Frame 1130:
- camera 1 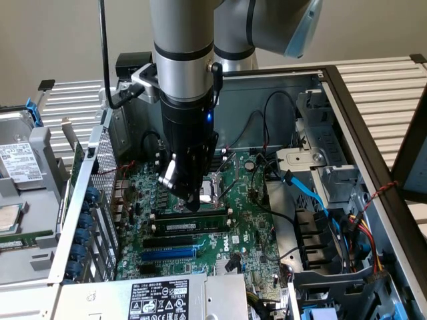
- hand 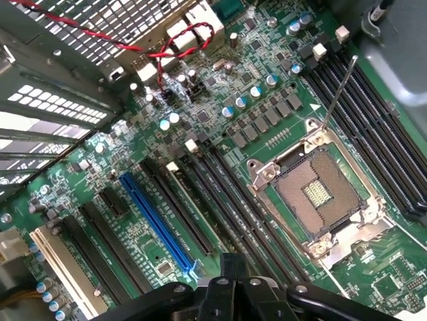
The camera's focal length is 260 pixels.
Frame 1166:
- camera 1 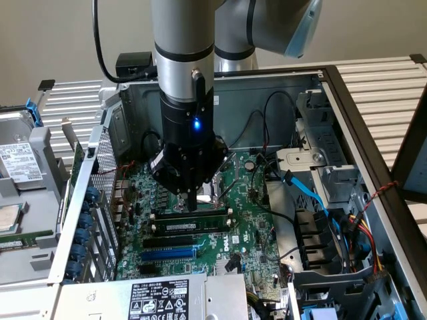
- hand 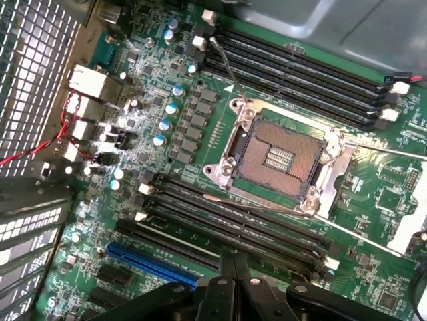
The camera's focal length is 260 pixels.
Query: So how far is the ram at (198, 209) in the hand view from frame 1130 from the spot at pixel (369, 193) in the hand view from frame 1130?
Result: 5.3 inches.
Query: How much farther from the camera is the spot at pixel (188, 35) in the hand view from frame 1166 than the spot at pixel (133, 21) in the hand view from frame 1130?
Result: 1.9 inches.
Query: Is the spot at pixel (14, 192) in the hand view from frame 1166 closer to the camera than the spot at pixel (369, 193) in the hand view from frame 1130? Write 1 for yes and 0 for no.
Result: 1
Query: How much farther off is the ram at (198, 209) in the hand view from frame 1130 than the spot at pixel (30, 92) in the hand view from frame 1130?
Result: 3.1 inches.
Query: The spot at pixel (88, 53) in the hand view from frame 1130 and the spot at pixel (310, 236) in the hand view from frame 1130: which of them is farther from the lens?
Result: The spot at pixel (310, 236) in the hand view from frame 1130.
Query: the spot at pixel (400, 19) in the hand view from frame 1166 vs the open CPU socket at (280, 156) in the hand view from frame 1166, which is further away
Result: The open CPU socket at (280, 156) in the hand view from frame 1166.
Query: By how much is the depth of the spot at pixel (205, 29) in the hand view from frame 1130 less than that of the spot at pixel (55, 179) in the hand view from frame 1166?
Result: 1.1 inches.
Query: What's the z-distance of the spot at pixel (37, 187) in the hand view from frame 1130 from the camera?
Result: 8.6 inches.
